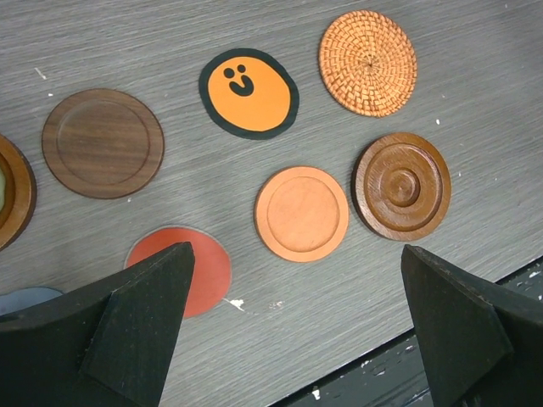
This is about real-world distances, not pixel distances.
the spot at column 411, row 202 to the spot at column 539, row 233 straight line: 182 mm.
the spot at column 114, row 212 z distance from camera: 312 mm.
the spot at column 539, row 233 z-depth: 403 mm.
